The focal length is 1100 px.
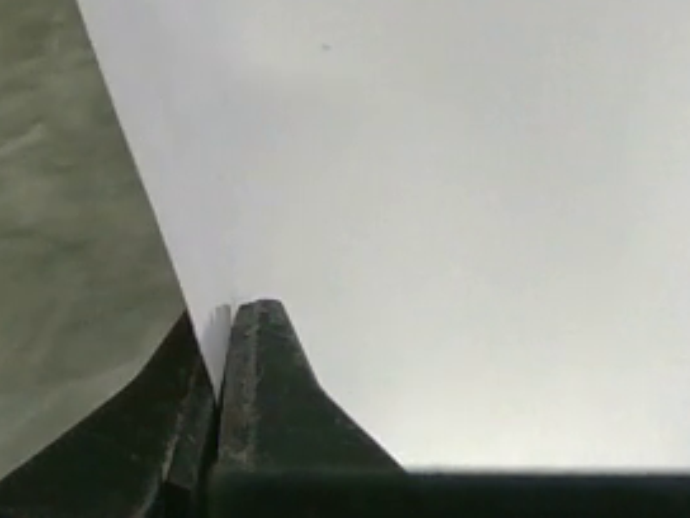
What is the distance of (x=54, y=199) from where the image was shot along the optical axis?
11.44 inches

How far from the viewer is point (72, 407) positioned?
12.79 inches

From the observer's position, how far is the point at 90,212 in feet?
0.981

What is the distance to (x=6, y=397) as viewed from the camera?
308 millimetres

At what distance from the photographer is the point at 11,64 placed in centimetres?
26.7

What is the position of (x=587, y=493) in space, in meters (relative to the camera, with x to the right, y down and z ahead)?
(0.007, 0.007, 0.035)

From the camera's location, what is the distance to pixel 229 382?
0.109 meters

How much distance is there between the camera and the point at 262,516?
0.034m

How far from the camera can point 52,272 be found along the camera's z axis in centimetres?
30.0

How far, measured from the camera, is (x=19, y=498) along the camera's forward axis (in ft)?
0.261

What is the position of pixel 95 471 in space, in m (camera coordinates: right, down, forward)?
(-0.019, 0.016, 0.085)
